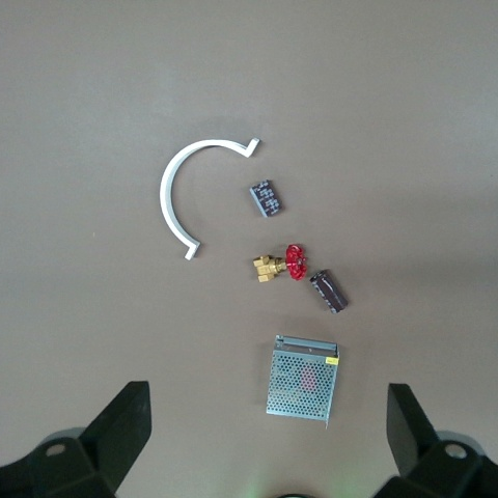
1. Which way, right or left, would I slide the gripper in a photo edit to move it away from the white curved plastic strip?
A) left
B) right
B
2. If y counts upward from the bottom of the image, does min(y of the white curved plastic strip, y of the red valve) equal the y of the white curved plastic strip?
A) no
B) yes
A
3. If the image is revealed gradually from the bottom up, which of the white curved plastic strip or the red valve appears first?
A) the red valve
B) the white curved plastic strip
A
